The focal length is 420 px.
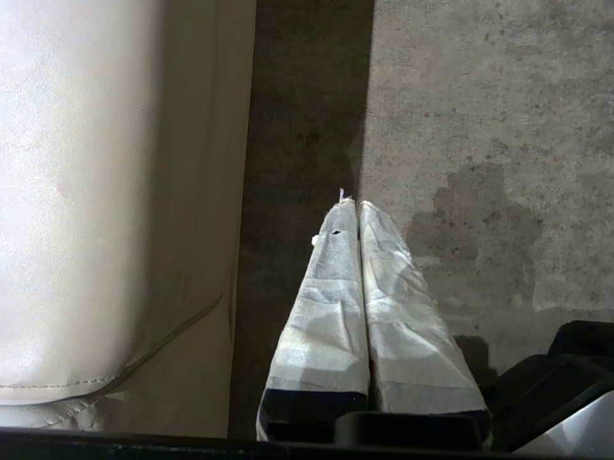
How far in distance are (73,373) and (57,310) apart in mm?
27

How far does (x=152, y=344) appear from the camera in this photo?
0.702ft

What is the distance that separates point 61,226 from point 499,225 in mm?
539

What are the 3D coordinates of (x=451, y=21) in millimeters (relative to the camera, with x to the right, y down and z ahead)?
(193, -280, 555)

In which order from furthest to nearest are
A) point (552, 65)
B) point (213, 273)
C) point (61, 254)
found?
point (552, 65)
point (213, 273)
point (61, 254)

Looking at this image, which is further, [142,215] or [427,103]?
[427,103]

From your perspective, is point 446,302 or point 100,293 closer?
point 100,293

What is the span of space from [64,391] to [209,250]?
14.8cm

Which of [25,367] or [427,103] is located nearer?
[25,367]

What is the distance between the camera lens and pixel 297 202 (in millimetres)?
578

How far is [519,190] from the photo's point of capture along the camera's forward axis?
0.559 metres

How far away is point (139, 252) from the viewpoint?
173mm

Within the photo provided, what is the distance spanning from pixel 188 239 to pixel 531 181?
49.6cm

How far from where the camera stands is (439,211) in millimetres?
567

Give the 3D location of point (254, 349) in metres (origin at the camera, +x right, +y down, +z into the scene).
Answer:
(-0.075, 0.170, 0.589)

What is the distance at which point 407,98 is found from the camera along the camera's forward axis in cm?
56.3

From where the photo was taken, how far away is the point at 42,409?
0.552 feet

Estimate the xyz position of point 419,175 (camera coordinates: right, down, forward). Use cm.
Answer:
(15.3, -7.4, 56.6)

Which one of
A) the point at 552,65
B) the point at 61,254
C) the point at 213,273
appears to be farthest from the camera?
the point at 552,65

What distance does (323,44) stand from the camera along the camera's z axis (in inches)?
22.29

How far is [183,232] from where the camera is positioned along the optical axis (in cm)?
22.0

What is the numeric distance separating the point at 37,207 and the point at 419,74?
0.517 metres

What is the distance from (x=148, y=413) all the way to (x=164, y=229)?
0.107m
